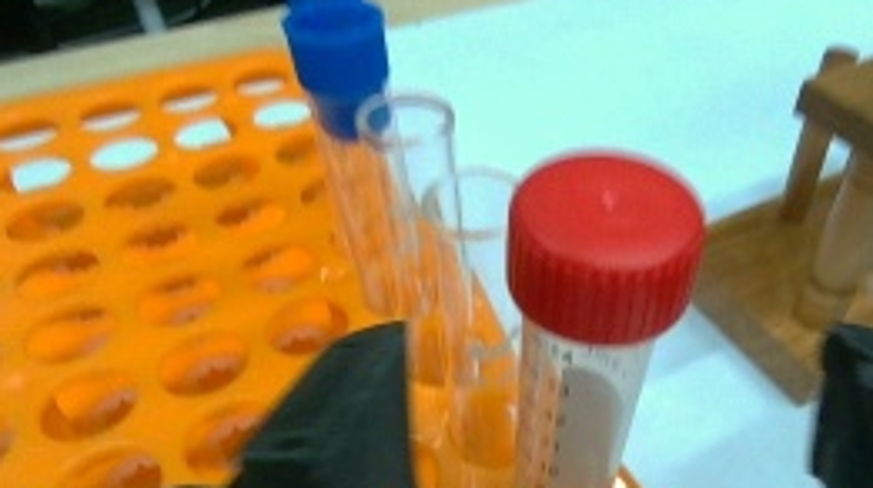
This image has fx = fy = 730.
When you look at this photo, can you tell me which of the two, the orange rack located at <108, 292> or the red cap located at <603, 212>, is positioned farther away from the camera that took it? The orange rack.
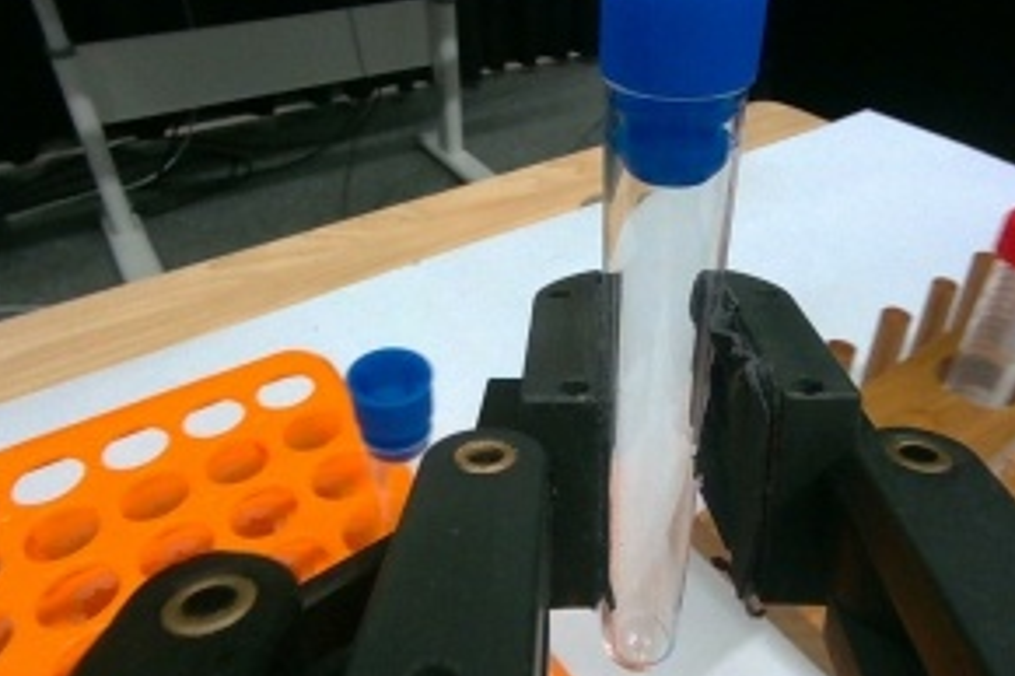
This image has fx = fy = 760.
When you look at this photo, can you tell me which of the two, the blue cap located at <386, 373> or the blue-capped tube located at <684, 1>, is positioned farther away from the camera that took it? The blue cap.
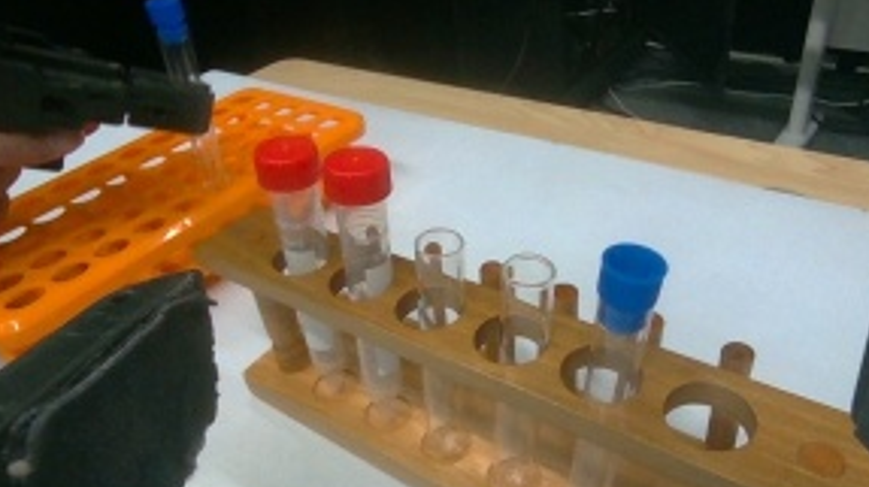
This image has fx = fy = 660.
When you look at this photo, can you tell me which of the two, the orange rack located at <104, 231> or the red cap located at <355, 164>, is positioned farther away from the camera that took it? The orange rack.
